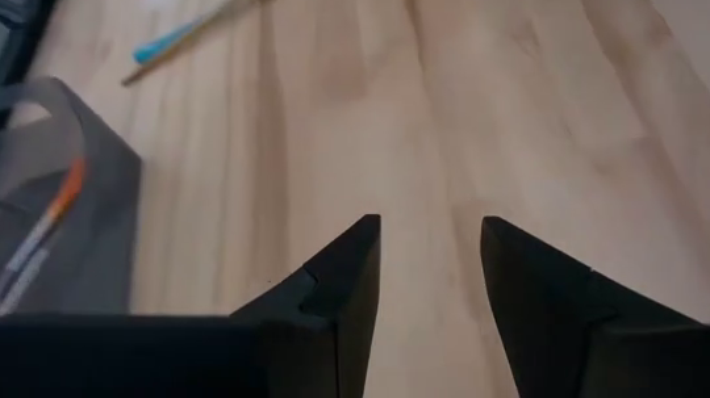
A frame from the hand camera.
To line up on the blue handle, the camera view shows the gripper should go up.
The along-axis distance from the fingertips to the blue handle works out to 32.1 centimeters.
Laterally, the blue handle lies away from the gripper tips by 25.3 centimeters to the left.
